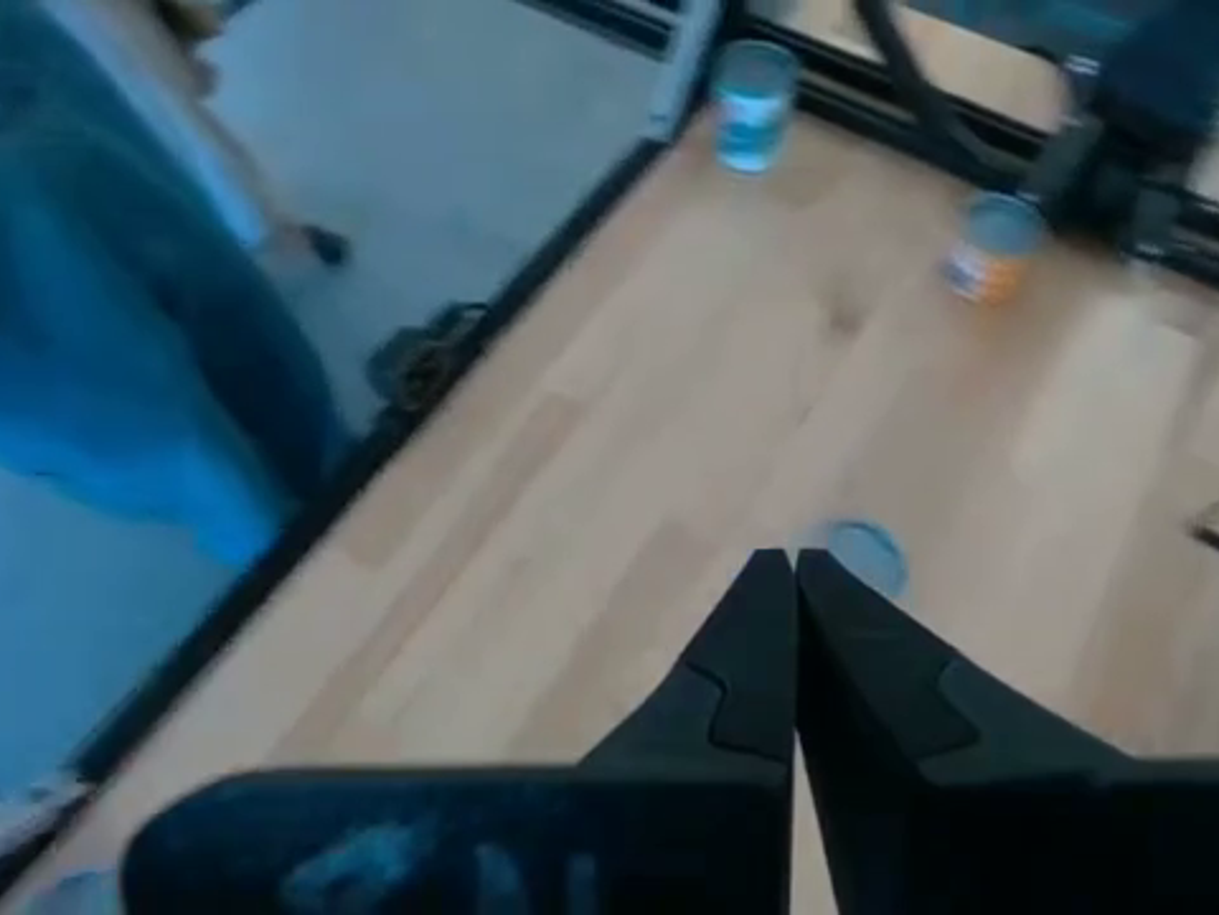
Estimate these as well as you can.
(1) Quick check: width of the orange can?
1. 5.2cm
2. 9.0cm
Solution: 1.
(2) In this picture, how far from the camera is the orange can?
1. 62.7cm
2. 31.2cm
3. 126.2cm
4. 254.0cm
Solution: 1.
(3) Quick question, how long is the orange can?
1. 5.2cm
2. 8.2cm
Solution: 2.
